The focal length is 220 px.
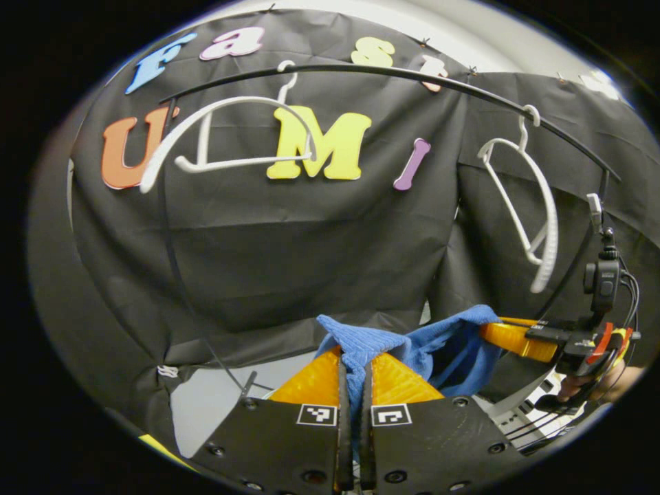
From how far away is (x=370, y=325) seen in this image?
3.645 ft

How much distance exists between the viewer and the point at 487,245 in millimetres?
705

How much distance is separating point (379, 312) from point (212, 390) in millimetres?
1075

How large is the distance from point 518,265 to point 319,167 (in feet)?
2.60

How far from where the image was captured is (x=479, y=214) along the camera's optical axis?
72.9 cm

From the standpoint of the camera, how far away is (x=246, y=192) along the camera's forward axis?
23.17 inches

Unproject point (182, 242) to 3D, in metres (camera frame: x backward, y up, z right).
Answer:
(-0.576, 0.020, -0.470)

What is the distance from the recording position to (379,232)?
835 mm

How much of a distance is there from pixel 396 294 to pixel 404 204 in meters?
0.54

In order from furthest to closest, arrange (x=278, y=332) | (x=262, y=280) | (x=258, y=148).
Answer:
1. (x=278, y=332)
2. (x=262, y=280)
3. (x=258, y=148)

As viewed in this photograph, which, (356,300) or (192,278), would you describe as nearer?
(192,278)

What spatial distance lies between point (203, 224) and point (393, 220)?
0.69m

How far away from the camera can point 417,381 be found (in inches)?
3.06

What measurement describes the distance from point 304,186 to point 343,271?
420 mm

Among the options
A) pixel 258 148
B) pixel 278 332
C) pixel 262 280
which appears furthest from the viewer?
pixel 278 332

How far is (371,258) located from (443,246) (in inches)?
15.01

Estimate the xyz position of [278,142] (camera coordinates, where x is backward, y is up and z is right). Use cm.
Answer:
(-56.5, 34.9, -16.3)

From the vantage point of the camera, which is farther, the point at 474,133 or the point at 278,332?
the point at 278,332

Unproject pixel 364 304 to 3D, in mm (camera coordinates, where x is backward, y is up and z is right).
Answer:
(-1057, -331, 171)

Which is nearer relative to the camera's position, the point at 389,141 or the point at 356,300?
the point at 389,141

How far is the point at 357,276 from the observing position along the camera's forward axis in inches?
36.08

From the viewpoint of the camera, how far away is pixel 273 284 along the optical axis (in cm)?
77.7

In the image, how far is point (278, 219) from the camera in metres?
0.66
